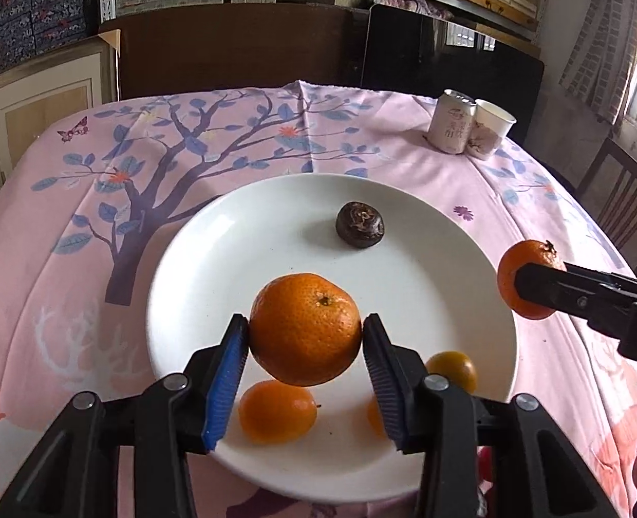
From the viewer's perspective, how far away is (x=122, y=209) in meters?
0.27

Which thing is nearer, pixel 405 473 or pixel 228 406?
pixel 228 406

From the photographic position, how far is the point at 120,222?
0.847 ft

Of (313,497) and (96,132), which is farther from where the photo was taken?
(96,132)

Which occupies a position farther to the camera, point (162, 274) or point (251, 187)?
point (251, 187)

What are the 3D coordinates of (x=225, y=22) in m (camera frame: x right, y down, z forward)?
(-0.302, -0.784, 0.803)

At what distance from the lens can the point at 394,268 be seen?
0.26m

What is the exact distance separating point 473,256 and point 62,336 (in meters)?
0.33

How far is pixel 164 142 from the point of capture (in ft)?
1.16

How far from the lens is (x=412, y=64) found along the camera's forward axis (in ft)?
3.17

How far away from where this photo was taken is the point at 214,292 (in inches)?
8.44

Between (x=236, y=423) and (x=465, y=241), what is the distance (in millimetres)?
225

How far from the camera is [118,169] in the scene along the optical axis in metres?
0.31

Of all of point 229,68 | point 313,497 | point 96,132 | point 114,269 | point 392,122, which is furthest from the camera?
point 229,68

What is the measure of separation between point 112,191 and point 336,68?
99.8 cm

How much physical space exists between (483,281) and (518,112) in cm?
144.1

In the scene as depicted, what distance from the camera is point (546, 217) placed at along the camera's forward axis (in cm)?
36.0

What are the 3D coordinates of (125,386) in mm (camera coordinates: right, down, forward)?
(-123, 84, 165)

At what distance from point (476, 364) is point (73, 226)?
0.37 m

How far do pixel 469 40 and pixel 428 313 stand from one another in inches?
48.94

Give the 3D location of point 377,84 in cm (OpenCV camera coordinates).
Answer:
(22.2, -62.9, 100.9)

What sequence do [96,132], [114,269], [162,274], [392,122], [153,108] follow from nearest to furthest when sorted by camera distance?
[162,274] < [114,269] < [96,132] < [153,108] < [392,122]

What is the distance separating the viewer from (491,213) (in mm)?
350
